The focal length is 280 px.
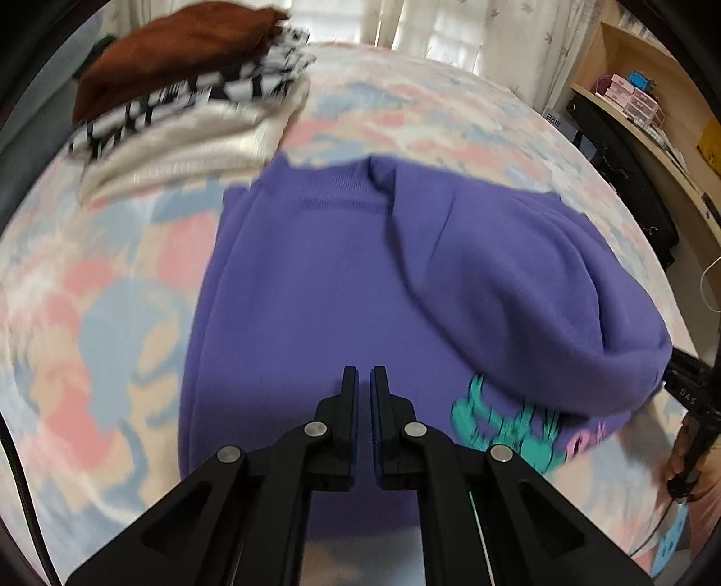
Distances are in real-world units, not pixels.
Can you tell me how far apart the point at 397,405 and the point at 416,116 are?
477 millimetres

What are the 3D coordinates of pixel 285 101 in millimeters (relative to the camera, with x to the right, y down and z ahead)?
(-92, -251, 267)

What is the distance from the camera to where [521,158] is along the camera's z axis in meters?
0.40

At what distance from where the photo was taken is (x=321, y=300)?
0.530ft

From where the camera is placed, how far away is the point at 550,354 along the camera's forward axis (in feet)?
0.42

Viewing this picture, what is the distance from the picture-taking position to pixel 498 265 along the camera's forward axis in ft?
0.48

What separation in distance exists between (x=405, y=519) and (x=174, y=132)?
367mm

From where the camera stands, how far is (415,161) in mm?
310

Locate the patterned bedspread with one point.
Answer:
[90,288]

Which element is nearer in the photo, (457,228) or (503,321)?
(503,321)

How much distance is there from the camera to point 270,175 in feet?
0.64

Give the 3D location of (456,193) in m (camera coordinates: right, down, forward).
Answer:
(0.076, -0.088, 0.198)

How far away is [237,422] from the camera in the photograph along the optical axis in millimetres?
117

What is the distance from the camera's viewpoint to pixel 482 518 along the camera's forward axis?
5.4cm

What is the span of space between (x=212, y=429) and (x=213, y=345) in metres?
0.04

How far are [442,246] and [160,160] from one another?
30.1cm

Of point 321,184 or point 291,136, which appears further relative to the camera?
point 291,136

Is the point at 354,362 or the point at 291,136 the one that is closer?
the point at 354,362
